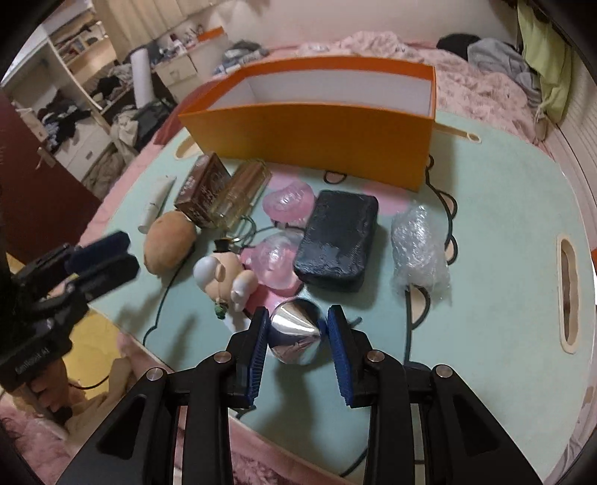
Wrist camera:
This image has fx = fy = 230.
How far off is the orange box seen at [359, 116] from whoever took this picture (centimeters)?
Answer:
12.0
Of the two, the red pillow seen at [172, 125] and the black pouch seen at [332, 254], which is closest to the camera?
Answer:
black pouch
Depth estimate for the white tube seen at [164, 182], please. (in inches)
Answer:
9.3
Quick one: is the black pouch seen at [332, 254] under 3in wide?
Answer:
Yes.
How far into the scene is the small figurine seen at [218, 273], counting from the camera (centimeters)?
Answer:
12.8
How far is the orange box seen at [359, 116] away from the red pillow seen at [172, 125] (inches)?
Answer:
37.6
